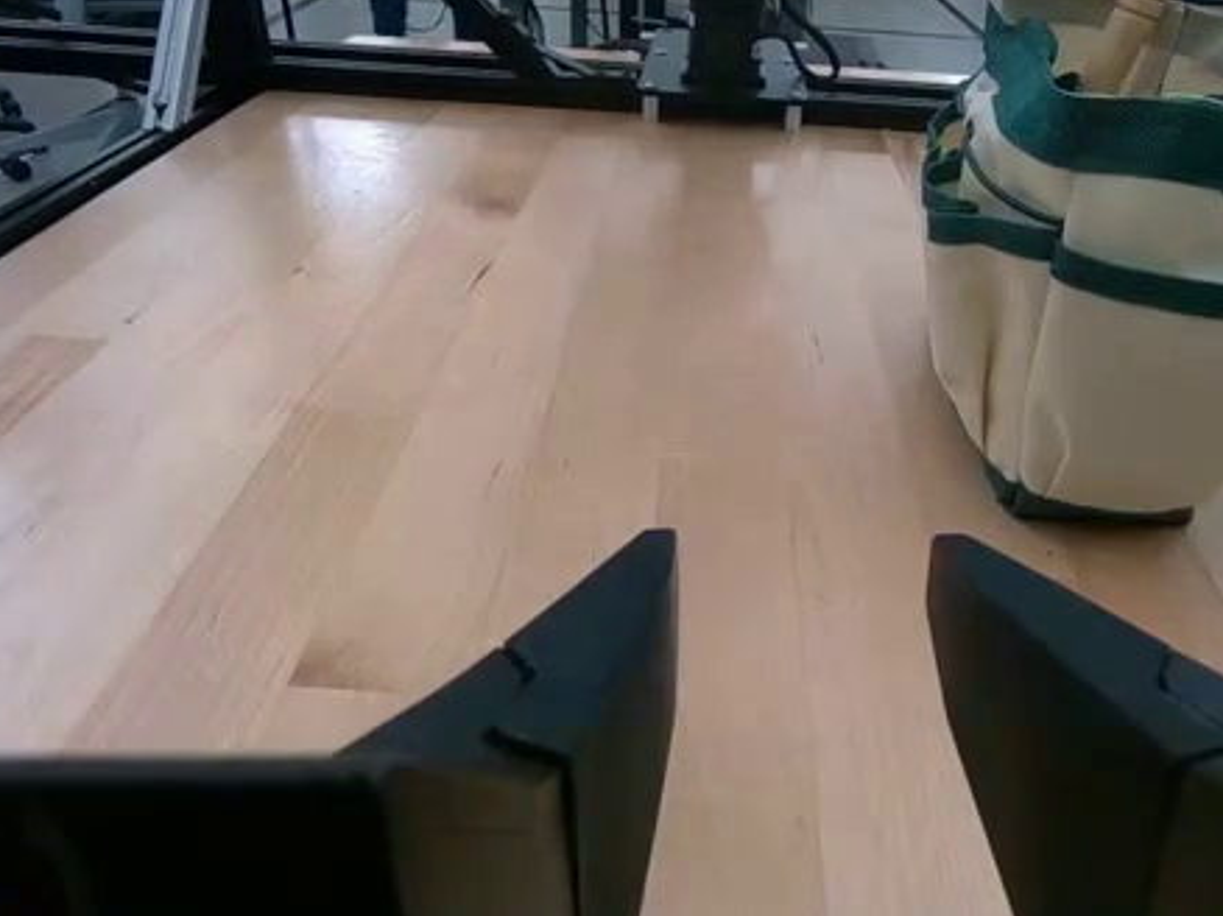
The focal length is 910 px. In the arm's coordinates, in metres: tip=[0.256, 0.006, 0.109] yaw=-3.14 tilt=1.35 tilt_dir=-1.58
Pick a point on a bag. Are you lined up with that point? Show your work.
Bag: at (1154, 255)
Spot straight below the gripper: below the image
Error right in the image ≈ 0.107 m
Error up in the image ≈ 0.154 m
Image right, in the arm's axes = (cos(yaw), sin(yaw)) = (cos(-3.14), sin(-3.14)) = (-1.000, -0.002)
Image up, in the arm's axes = (-sin(yaw), cos(yaw)) = (0.002, -1.000)
Move = error right × image right + error up × image up = 0.107 × (-1.000, -0.002) + 0.154 × (0.002, -1.000) = (-0.107, -0.154) m
Goal = tip + move = (0.256, 0.006) + (-0.107, -0.154) = (0.149, -0.148) m
Length of the move = √((-0.107)² + (-0.154)²) = 0.188 m
Lined up (within 0.02 m)? 0.188 ≥ 0.02, so no
